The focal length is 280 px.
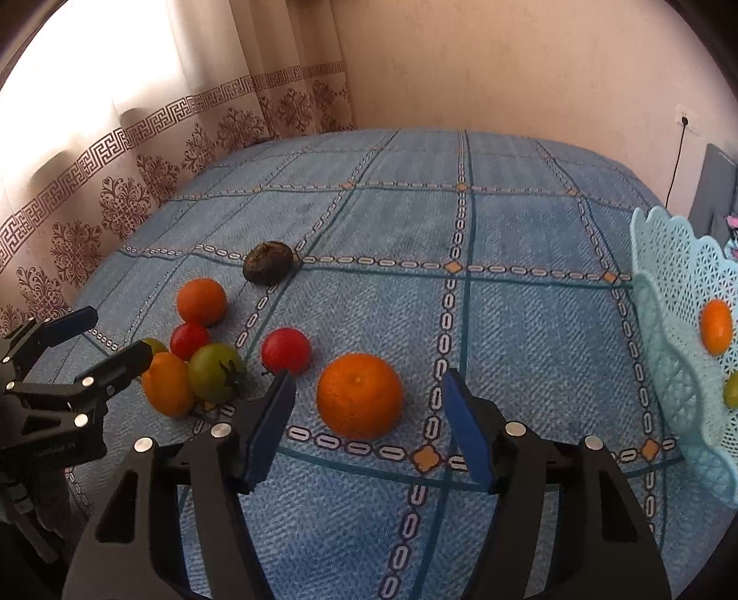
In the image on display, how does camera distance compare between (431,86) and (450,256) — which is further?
(431,86)

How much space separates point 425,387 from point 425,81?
3.752ft

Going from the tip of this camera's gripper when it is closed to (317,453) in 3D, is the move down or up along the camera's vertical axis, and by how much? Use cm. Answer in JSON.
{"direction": "down", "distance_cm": 3.5}

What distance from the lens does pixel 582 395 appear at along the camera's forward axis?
0.363 ft

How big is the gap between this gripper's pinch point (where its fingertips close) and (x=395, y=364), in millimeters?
25

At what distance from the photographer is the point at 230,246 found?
0.250 metres

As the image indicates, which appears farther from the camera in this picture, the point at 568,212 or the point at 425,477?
the point at 568,212

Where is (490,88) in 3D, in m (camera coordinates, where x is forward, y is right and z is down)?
(0.758, 0.465, -0.801)

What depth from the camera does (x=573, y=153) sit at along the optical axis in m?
0.321

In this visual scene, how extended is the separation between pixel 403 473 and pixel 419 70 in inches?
47.11

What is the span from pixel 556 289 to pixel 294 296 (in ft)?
0.597

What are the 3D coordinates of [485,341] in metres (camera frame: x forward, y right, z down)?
(0.147, 0.067, 0.022)

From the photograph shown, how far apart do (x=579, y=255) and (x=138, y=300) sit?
40.2cm

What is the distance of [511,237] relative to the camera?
20.2 centimetres

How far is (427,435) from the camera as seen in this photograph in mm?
119

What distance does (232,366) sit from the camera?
0.448ft

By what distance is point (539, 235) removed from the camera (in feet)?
0.650

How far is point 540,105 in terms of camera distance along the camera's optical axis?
28.37 inches

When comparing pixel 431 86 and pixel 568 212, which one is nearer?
pixel 568 212

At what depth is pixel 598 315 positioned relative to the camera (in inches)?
5.45

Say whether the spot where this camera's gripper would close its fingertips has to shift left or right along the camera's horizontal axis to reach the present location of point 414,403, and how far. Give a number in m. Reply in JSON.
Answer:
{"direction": "right", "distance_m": 0.023}

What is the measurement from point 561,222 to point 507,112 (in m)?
0.959

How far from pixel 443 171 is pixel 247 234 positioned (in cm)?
22.9

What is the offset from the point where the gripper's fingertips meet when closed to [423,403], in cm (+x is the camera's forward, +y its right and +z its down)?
(0.2, 2.7, 1.3)

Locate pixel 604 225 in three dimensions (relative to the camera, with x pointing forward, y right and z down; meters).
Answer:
(0.192, 0.229, -0.074)

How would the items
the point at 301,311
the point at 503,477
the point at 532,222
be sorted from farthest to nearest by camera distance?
the point at 532,222, the point at 301,311, the point at 503,477

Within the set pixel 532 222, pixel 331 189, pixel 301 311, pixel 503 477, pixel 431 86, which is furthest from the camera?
pixel 431 86
